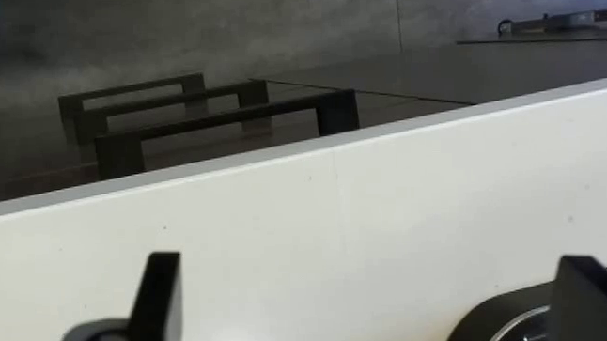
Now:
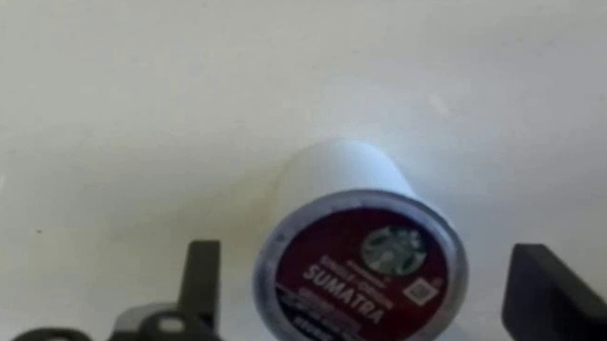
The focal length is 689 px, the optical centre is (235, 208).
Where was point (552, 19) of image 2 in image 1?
[301, 295]
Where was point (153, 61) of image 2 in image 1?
hidden
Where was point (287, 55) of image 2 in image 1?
[206, 322]
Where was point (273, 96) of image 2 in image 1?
[202, 338]
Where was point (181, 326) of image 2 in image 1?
on the gripper
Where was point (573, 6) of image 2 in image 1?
[308, 290]
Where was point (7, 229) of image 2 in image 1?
out of view
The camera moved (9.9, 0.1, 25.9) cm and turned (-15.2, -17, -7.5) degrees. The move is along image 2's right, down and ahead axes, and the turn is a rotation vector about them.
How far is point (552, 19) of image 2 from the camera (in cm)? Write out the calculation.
In image 1: (301, 295)
Lens distortion: small
Corrected for the turn = (301, 295) rotated by (15.2, 17, 7.5) degrees = (520, 133)
Shift in y = 133 - 19 = 114 px
Pixels from centre = 133 - 208 = -75 px
Depth = (focal length * move down - pixels from centre * move ahead) / shift = (689 * 0.1 - (-75) * 25.9) / 114 = (68.9 - (-1942.5)) / 114 = 2011.4 / 114 = 17.6 cm
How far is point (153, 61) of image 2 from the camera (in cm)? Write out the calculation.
In image 1: hidden, so can't triangulate
Estimated depth ~ 18.4 cm
